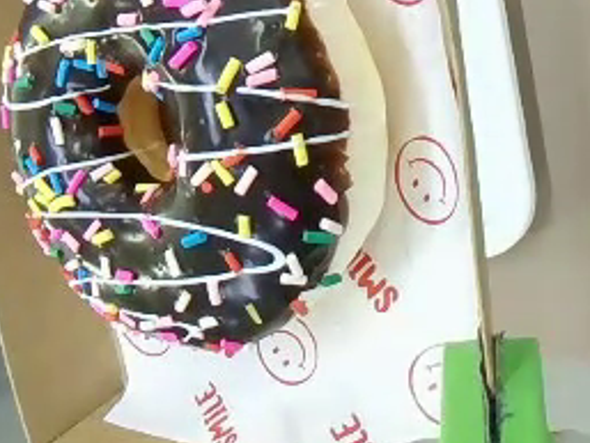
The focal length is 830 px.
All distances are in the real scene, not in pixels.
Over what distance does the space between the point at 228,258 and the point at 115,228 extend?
2.8 cm

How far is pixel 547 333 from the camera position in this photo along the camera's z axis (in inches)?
20.16

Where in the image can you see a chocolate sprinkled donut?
(177, 118)

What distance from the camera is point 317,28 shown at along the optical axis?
163 mm

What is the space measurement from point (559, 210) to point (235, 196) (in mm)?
353

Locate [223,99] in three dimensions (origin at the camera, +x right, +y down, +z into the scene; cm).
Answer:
(-1.5, -2.4, 16.5)

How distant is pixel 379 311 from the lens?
197 millimetres

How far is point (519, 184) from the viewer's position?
0.466 metres

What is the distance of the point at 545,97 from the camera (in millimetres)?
463

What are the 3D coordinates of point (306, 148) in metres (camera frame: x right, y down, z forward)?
(0.002, -0.015, 0.166)

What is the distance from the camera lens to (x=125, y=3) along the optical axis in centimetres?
17.1

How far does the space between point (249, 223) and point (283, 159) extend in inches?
0.62

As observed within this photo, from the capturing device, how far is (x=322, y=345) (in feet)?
0.673

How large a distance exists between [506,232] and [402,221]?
12.19 inches

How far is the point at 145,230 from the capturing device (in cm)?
18.1
